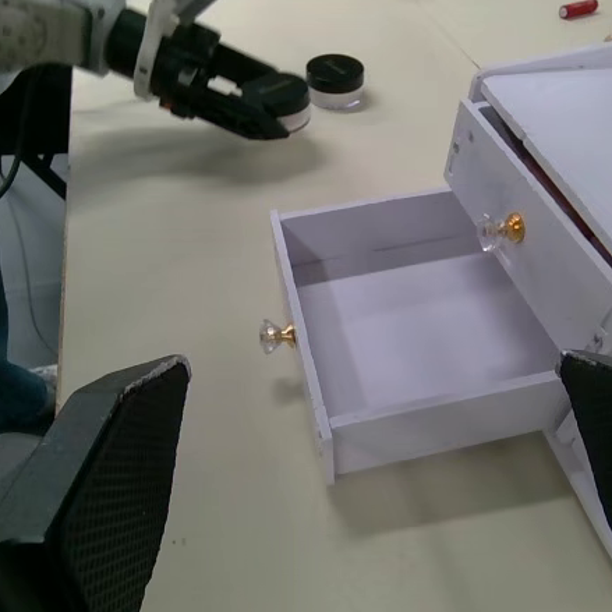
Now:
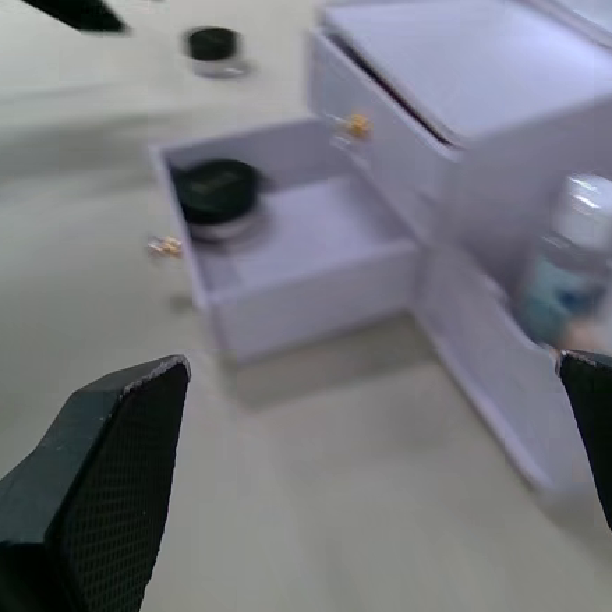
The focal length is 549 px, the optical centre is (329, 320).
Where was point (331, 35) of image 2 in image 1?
[489, 113]
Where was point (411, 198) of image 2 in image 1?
[575, 332]
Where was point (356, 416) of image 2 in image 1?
[476, 560]
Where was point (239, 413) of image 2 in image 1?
[347, 539]
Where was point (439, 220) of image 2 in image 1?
hidden
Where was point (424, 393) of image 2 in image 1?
[555, 540]
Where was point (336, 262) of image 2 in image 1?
[475, 391]
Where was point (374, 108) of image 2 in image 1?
[538, 215]
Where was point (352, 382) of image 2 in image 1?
[472, 515]
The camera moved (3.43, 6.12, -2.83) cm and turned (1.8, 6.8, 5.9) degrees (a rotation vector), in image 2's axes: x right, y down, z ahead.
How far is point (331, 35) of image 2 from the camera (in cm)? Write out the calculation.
Same point in image 1: (489, 113)
Lens distortion: small
Corrected for the turn = (489, 113) rotated by (-1.8, -6.8, -5.9) degrees = (399, 126)
Shift in y = 126 - 35 = 91 px
Pixels from centre = 126 - 320 = -194 px
Depth = (focal length × move down - pixels from centre × move ahead) / shift = (549 × 6.12 - (-194) × (-2.83)) / 91 = (3359.88 - 549.02) / 91 = 2810.86 / 91 = 30.9 cm
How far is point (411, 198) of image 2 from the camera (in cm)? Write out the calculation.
Same point in image 1: (575, 332)
Lens distortion: small
Corrected for the turn = (575, 332) rotated by (-1.8, -6.8, -5.9) degrees = (501, 327)
Shift in y = 327 - 198 = 129 px
Pixels from centre = 327 - 320 = 7 px
Depth = (focal length × move down - pixels from centre × move ahead) / shift = (549 × 6.12 - 7 × (-2.83)) / 129 = (3359.88 - (-19.81)) / 129 = 3379.69 / 129 = 26.2 cm
